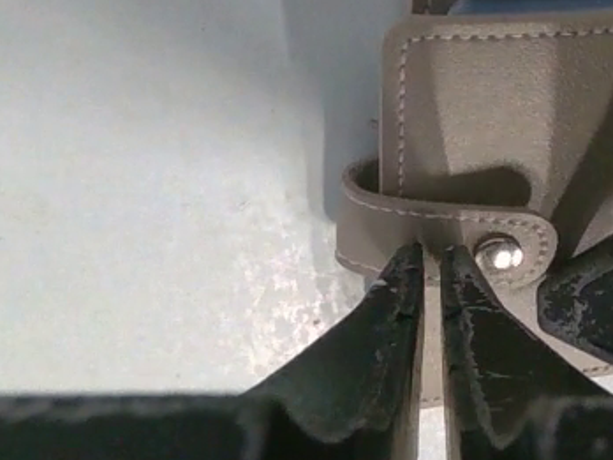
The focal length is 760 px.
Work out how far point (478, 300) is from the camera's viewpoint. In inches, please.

approximately 4 inches

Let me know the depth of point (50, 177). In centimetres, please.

approximately 15 centimetres

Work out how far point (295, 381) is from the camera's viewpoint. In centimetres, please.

approximately 9 centimetres

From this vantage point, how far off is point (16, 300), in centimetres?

approximately 16 centimetres

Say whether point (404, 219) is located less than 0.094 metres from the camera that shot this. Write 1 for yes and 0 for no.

0

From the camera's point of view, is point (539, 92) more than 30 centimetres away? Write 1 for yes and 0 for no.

0

